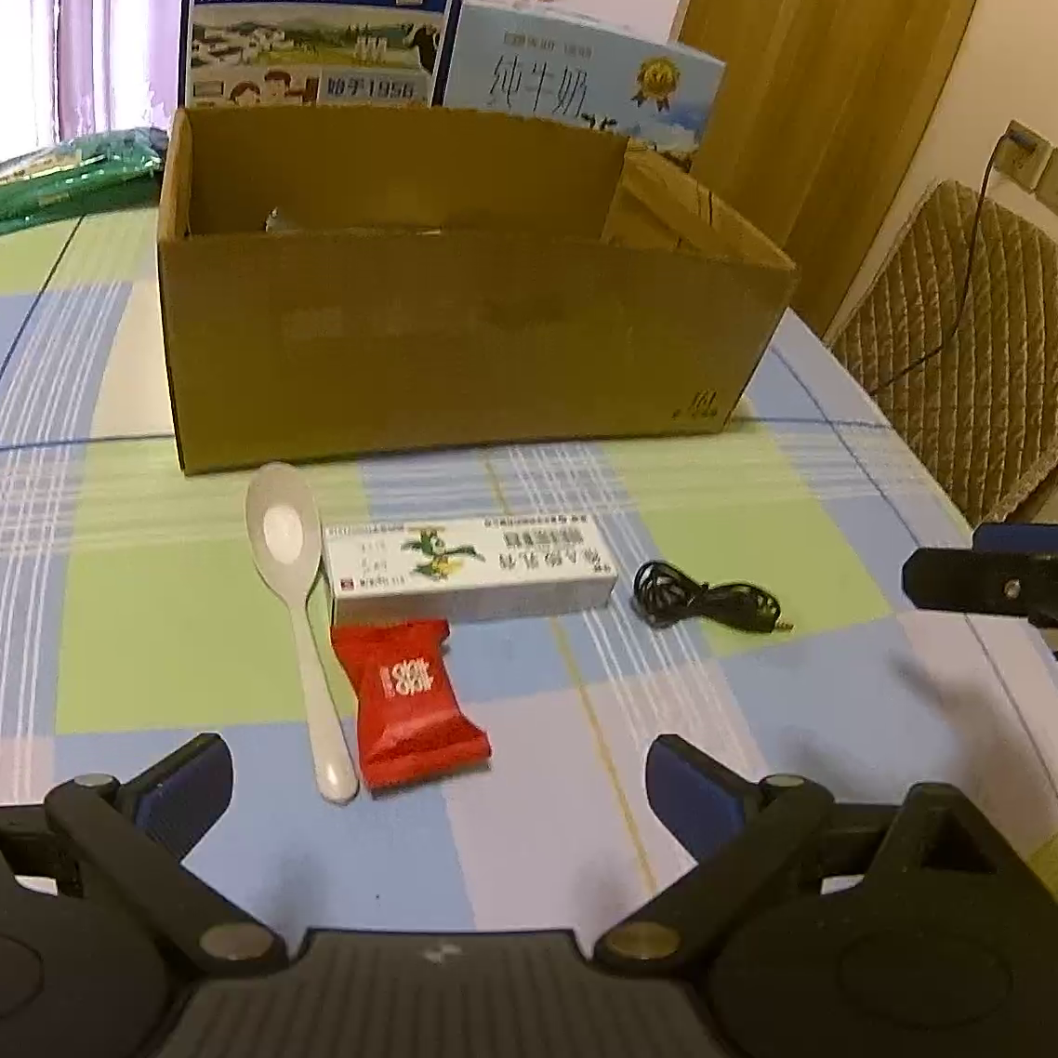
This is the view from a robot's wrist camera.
### Looking at the picture, what's the actual width of the white carton seen at column 474, row 569? I need it in cm. Number only.
4.5

### Tell me the distance between the brown cardboard box seen at column 474, row 275 and the white spoon seen at column 284, row 522. I need it in cm. Number only.
14.0

### Which is nearer in depth, the red snack packet seen at column 417, row 733 or the white carton seen at column 474, row 569?
red snack packet

### Can u tell how long the white carton seen at column 474, row 569 is
I need it in cm. Number only.
12.6

